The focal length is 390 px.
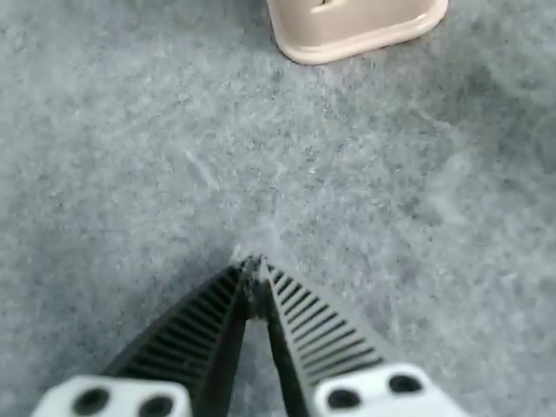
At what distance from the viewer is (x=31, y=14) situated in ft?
0.67

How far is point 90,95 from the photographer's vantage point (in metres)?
0.18

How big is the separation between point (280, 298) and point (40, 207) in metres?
0.12

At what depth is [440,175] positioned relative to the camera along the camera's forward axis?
13.7 centimetres

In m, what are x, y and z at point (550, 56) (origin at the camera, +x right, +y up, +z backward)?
(0.099, 0.056, -0.142)

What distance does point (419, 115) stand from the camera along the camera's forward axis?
145mm

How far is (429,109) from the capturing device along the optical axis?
145 millimetres

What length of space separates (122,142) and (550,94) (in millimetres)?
166

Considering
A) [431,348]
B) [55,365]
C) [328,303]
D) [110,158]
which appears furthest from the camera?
[110,158]

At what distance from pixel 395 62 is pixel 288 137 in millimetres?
51

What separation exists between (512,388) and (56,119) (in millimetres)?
204

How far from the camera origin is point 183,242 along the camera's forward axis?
150 mm

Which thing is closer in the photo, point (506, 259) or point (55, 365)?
point (506, 259)

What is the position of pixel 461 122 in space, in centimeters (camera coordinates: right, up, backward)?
(6.6, 3.1, -14.1)

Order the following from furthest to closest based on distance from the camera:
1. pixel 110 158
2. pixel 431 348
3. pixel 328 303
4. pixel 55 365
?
pixel 110 158
pixel 55 365
pixel 431 348
pixel 328 303

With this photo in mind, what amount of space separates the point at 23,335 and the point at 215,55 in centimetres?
13.8

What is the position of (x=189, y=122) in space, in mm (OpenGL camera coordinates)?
(-37, 37, -165)

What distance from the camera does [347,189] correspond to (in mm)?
143

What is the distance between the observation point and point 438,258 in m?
0.13

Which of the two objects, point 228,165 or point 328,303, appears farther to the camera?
point 228,165

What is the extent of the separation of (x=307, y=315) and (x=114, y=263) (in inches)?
3.55

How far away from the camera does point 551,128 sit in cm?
13.5

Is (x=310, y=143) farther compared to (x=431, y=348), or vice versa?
(x=310, y=143)
